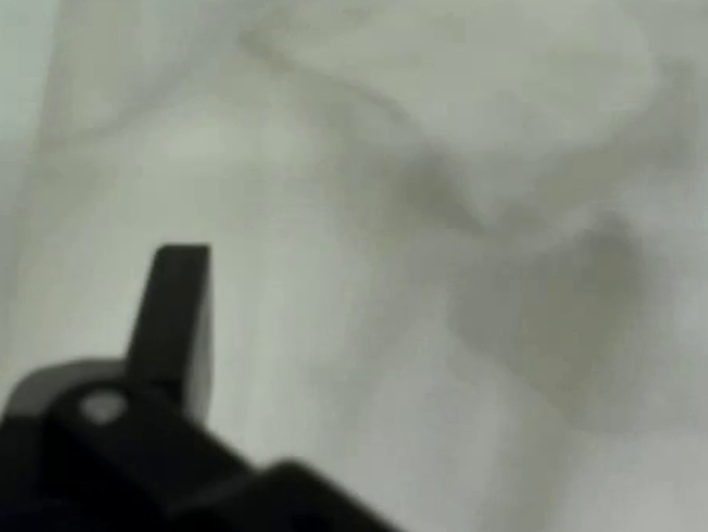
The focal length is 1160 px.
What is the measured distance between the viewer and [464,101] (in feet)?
0.781

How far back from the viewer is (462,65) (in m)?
0.238

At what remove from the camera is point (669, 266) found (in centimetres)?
23.7

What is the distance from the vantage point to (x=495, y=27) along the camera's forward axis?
9.37 inches

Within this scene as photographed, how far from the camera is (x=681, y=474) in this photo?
0.788ft

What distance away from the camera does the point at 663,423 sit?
239mm

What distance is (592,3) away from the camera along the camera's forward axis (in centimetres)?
23.9
